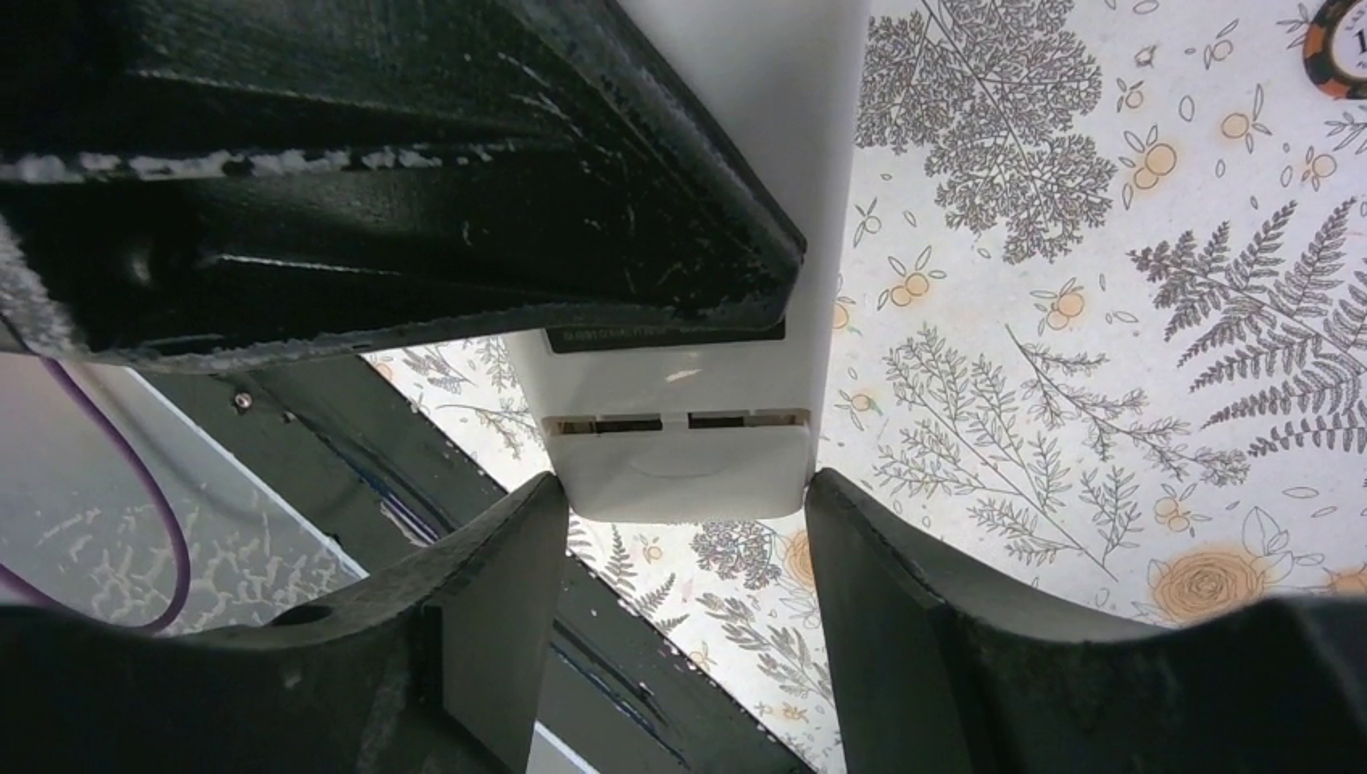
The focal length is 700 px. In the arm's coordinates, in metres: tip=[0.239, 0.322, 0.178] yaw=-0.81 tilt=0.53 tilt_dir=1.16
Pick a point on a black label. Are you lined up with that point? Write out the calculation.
Black label: pixel (600, 342)
Going straight down, the gripper lands at: (686, 480)
Error right in the picture: about -0.007 m
Error up in the picture: about 0.039 m
Picture right, in the arm's axes = (cos(yaw), sin(yaw)) = (cos(-0.81), sin(-0.81)) = (0.689, -0.724)
Picture up, in the arm's axes = (-sin(yaw), cos(yaw)) = (0.724, 0.689)
Move = error right * picture right + error up * picture up = -0.007 * (0.689, -0.724) + 0.039 * (0.724, 0.689) = (0.023, 0.032) m
Goal = tip + move = (0.239, 0.322) + (0.023, 0.032) = (0.262, 0.354) m
Distance to move = sqrt(0.023^2 + 0.032^2) = 0.039 m
Lined up (within 0.02 m)? 0.039 >= 0.02, so no
